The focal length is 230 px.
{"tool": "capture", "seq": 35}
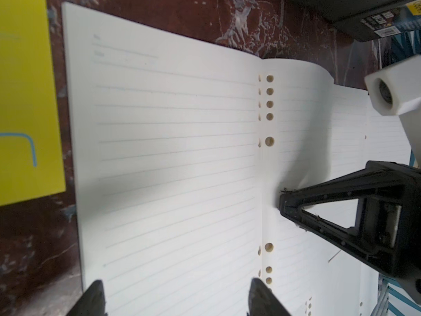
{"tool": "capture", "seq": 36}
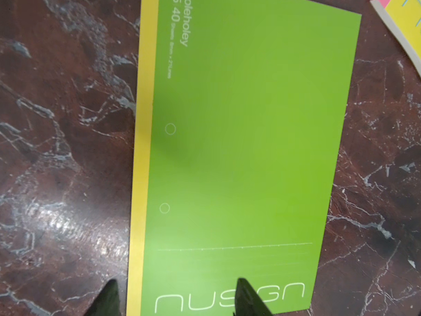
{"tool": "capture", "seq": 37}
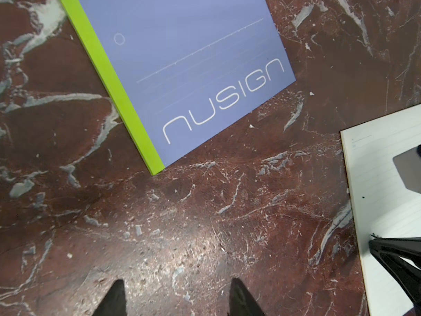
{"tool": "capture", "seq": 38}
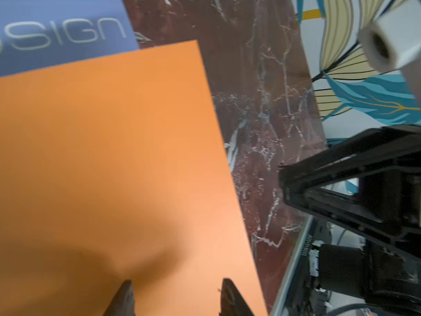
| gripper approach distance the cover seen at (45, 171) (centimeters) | 2.0 |
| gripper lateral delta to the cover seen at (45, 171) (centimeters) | 5.3 left |
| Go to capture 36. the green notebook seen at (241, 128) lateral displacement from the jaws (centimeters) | 4.4 right |
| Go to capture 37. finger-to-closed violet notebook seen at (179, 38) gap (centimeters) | 14.9 |
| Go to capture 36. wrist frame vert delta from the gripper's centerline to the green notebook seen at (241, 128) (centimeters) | 3.2 up |
